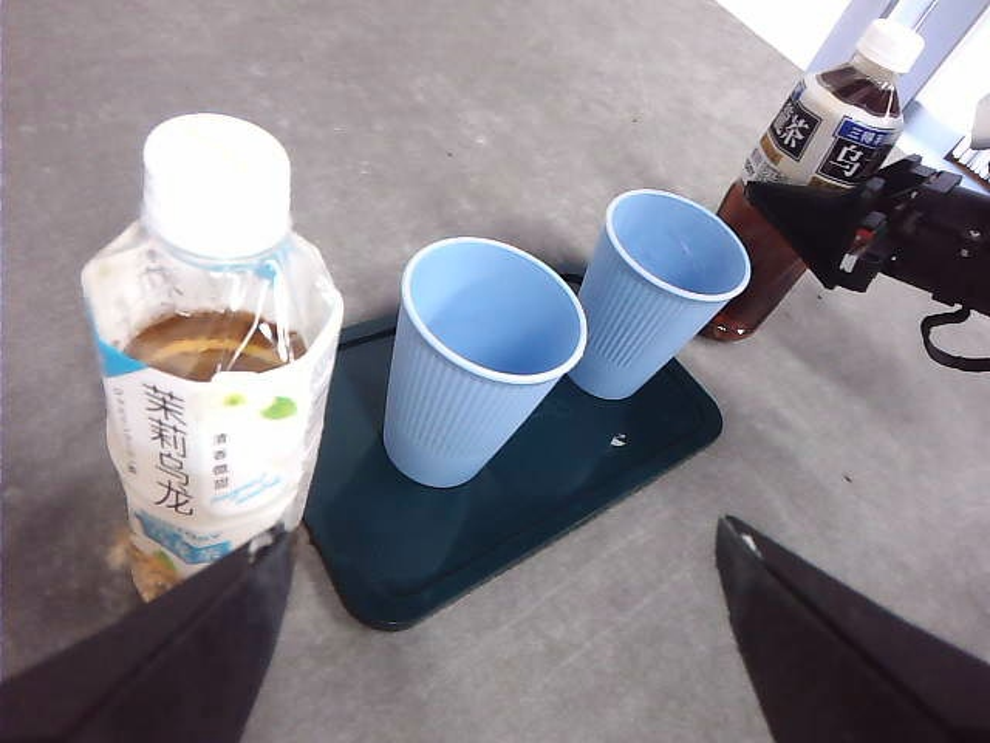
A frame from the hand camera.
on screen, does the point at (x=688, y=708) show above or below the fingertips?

below

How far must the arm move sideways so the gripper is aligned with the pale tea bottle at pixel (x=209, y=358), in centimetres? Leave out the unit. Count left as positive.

7.2

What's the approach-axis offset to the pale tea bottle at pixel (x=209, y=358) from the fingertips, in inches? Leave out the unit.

2.1

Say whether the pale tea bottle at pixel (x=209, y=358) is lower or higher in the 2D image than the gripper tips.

higher

